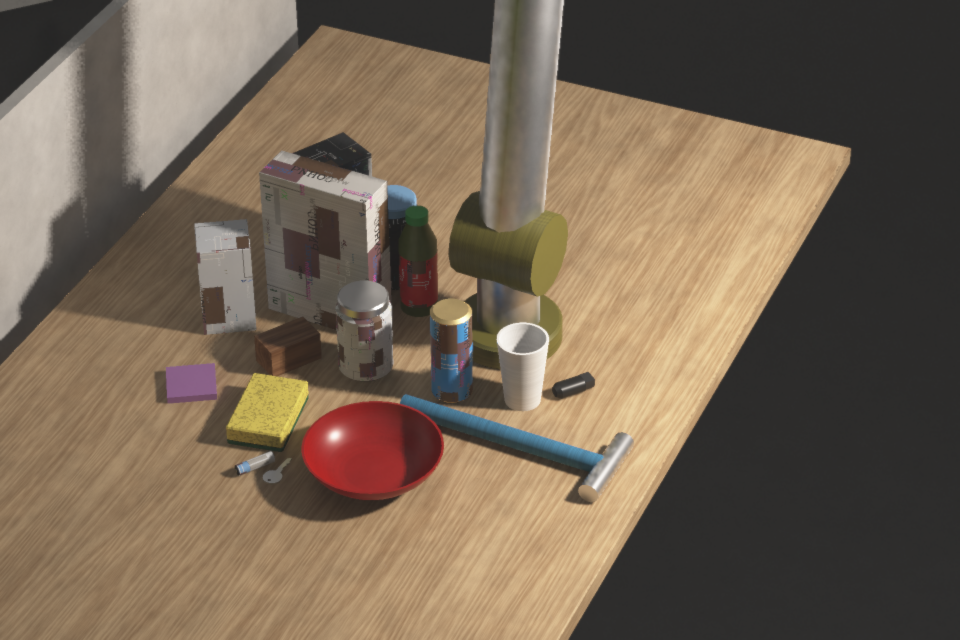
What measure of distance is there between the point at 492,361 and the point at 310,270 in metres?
0.27

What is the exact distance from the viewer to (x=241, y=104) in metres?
3.98

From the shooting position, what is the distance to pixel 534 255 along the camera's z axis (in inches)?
128.49

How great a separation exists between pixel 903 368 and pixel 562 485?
1.67 metres

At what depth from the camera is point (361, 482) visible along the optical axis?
3.19 m

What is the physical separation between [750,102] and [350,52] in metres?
1.63

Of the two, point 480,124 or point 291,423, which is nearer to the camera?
point 291,423

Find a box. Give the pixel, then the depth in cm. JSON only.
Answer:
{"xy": [225, 276], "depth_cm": 338.3}

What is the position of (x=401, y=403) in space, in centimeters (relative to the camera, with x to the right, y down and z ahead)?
(-9.9, 10.6, 328.9)

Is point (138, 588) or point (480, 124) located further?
point (480, 124)

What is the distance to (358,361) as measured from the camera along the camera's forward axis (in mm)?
3330

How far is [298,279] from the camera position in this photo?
3.42m

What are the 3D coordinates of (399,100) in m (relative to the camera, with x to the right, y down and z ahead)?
(-0.121, -0.329, 3.885)

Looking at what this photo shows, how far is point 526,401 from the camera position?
3.30 meters

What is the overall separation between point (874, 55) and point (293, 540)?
280.3cm

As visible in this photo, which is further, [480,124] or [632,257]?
[480,124]

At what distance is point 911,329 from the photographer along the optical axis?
4.82 metres

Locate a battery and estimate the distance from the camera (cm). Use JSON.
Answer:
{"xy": [254, 463], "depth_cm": 321.3}

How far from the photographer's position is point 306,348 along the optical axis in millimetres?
3371
